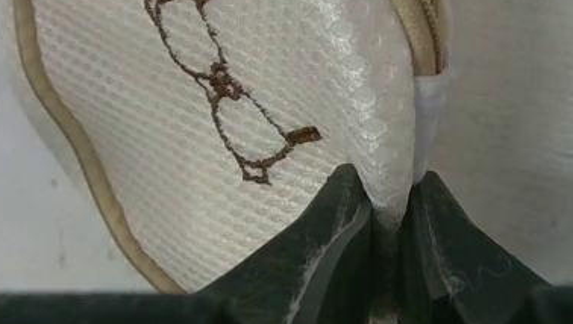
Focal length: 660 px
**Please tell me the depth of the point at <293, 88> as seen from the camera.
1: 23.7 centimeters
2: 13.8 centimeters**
2: 13.8 centimeters

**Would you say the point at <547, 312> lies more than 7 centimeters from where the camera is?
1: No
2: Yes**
1: No

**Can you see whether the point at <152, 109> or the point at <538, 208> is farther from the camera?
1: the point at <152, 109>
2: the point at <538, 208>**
1: the point at <152, 109>

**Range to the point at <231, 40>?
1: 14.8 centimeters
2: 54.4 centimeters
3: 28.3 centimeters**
1: 14.8 centimeters

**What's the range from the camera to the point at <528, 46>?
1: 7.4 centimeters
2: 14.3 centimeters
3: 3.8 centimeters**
2: 14.3 centimeters

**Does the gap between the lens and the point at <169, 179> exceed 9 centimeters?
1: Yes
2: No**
1: Yes

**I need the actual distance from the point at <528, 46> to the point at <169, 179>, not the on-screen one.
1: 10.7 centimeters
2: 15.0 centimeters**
1: 10.7 centimeters

